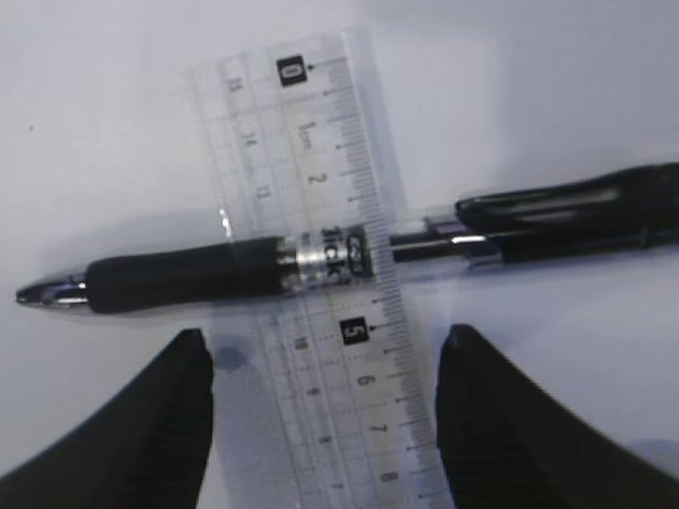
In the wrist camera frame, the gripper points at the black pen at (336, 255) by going up.
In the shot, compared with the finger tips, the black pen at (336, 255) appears higher.
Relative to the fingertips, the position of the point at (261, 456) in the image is lower.
